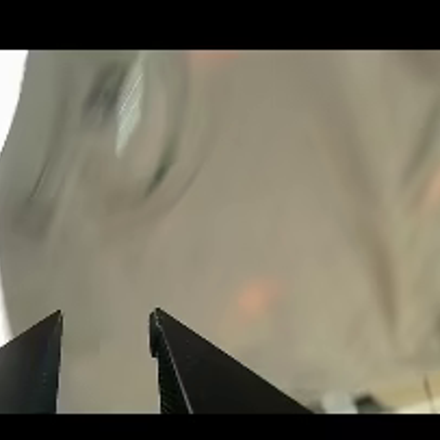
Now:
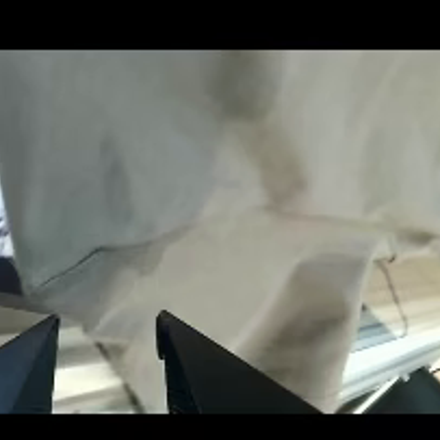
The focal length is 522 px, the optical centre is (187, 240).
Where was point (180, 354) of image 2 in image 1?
on the gripper
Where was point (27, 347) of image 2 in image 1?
on the gripper
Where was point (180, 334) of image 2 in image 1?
on the gripper
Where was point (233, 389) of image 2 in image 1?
on the gripper
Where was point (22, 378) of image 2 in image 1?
on the gripper
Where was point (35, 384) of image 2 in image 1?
on the gripper
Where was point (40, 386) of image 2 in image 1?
on the gripper
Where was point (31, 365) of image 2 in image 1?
on the gripper
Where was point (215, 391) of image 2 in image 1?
on the gripper
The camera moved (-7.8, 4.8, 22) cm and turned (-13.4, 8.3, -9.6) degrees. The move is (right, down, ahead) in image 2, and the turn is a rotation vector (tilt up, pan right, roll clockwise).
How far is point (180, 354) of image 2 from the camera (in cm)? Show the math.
In image 1: it moves with the camera, so can't triangulate
Estimated depth ≈ 12.9 cm
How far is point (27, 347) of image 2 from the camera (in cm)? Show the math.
In image 1: it moves with the camera, so can't triangulate
Estimated depth ≈ 12.9 cm
